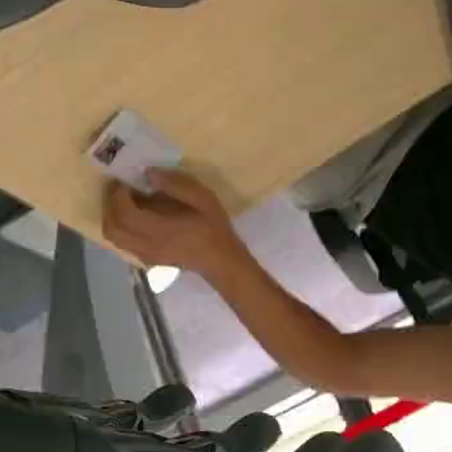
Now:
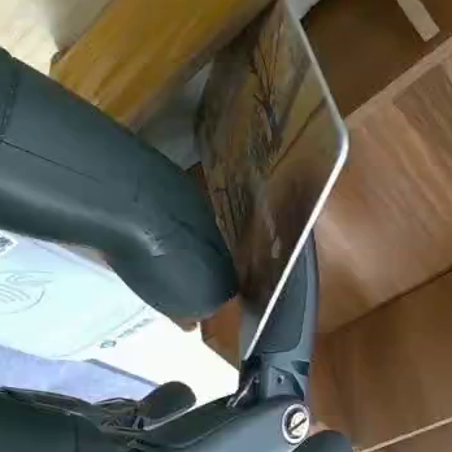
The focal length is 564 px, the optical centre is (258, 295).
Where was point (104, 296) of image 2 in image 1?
out of view
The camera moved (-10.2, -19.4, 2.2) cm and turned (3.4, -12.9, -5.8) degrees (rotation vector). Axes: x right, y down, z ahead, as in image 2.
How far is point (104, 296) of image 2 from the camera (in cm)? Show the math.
Match in image 1: out of view, so can't triangulate
Depth ~ 25.4 cm
